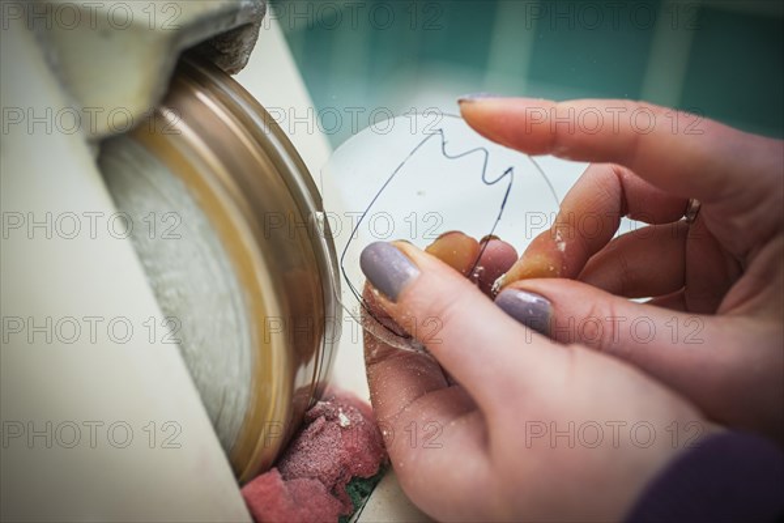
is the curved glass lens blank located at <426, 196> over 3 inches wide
No.
